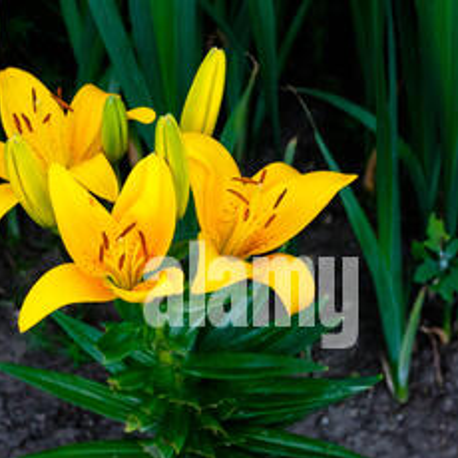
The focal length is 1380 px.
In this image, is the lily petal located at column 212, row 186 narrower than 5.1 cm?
yes
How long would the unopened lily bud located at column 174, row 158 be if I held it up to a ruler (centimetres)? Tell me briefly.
About 6.5 cm.
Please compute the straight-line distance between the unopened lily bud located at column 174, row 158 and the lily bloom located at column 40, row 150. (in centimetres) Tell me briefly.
About 13.3 cm apart.
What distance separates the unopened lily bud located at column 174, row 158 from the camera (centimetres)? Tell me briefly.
The camera is 91.0 cm from the unopened lily bud located at column 174, row 158.
